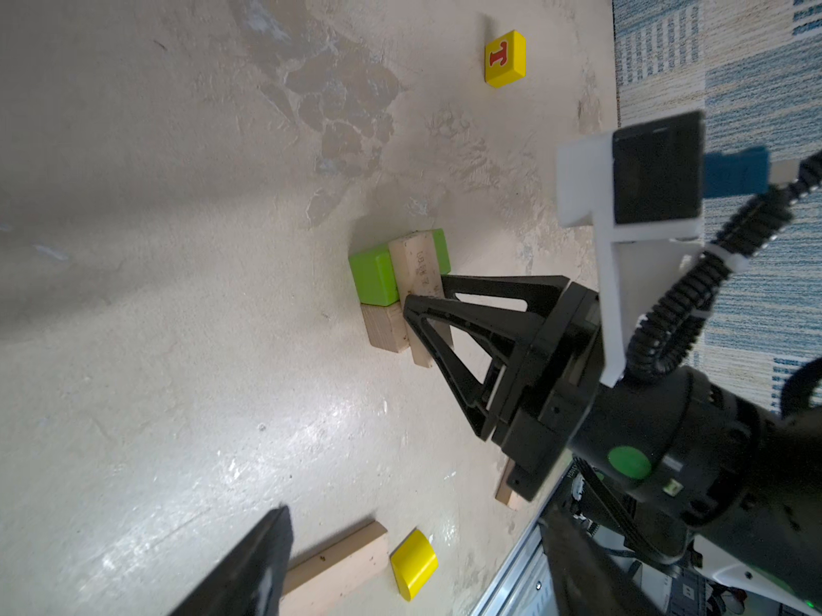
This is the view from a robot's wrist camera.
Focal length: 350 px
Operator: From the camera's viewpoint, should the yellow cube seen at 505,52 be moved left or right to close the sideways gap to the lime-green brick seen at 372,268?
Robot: left
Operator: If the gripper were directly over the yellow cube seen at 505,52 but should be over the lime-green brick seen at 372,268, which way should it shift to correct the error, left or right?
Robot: left
